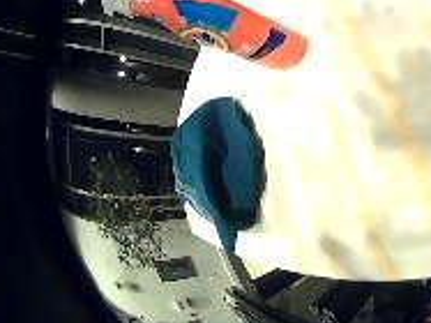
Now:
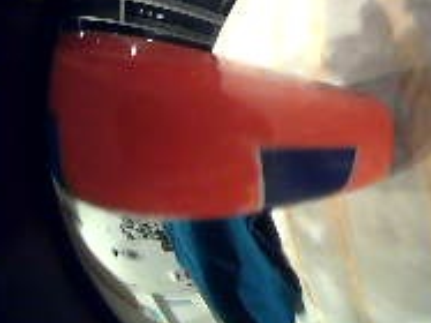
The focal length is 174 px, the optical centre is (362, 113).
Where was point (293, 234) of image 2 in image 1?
[261, 110]
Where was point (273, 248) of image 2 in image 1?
[250, 127]
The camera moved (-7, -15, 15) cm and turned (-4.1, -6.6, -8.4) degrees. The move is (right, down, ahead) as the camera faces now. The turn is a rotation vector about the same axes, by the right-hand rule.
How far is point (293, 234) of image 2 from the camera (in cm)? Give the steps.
In image 1: (261, 110)
Lens distortion: too large to triangulate
Estimated depth ~ 12.5 cm
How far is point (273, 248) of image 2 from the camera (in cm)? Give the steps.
In image 1: (250, 127)
Lens distortion: too large to triangulate
Estimated depth ~ 12.9 cm
